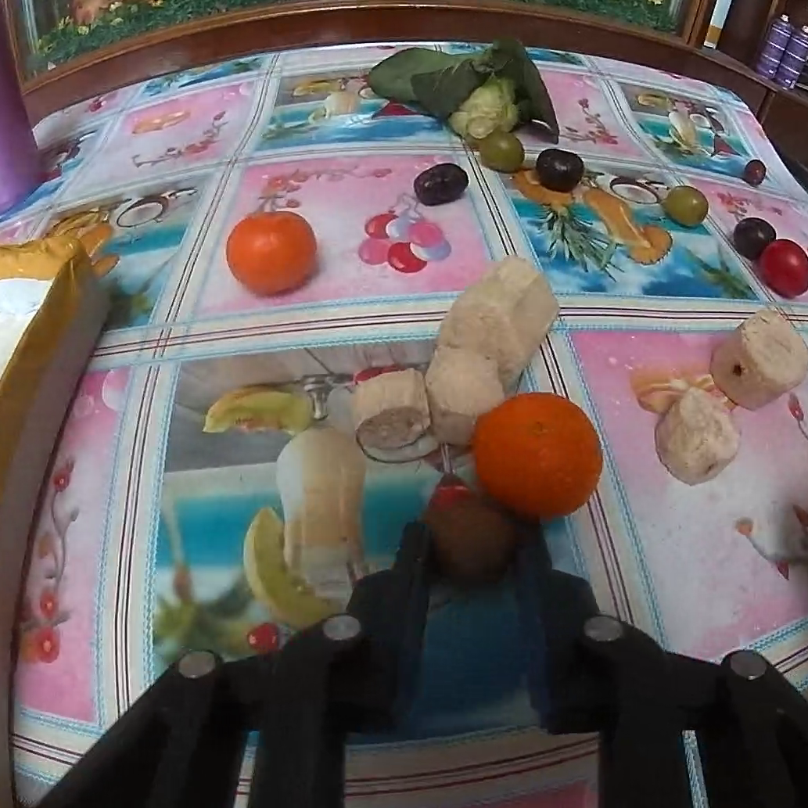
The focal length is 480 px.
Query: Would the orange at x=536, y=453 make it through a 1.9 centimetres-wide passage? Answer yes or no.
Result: No.
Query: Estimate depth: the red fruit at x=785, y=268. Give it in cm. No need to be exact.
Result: 21 centimetres or so.
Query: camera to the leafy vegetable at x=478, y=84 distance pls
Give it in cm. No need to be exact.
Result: The leafy vegetable at x=478, y=84 sits about 24 centimetres away.
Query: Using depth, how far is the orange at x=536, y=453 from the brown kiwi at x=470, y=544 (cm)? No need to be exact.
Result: The distance is about 3 centimetres.
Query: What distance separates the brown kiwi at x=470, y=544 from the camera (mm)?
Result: Looks like 111 millimetres.
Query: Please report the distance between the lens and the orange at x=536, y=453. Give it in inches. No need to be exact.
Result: The depth is 5 inches.
